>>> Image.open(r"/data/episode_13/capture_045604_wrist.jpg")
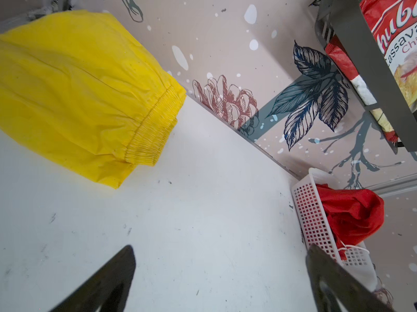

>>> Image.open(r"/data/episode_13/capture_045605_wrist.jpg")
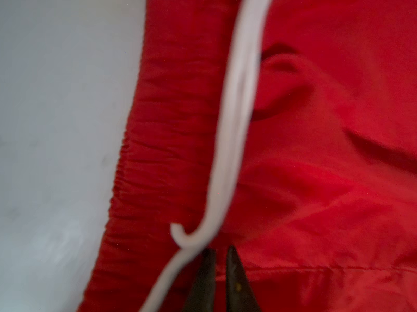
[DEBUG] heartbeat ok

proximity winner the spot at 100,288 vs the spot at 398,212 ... spot at 100,288
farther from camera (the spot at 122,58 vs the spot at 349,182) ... spot at 349,182
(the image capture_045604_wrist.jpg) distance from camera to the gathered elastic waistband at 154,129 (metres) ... 0.356
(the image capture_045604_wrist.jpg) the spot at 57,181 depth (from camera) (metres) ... 0.268
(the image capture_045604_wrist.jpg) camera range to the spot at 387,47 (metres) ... 0.276
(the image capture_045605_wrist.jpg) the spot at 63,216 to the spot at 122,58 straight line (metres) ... 0.071
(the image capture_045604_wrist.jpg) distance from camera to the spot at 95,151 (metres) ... 0.295
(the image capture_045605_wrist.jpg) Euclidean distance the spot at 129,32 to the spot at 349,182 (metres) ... 0.147
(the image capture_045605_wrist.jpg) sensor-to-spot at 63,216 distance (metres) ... 0.083
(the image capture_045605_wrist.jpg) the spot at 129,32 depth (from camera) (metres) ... 0.082
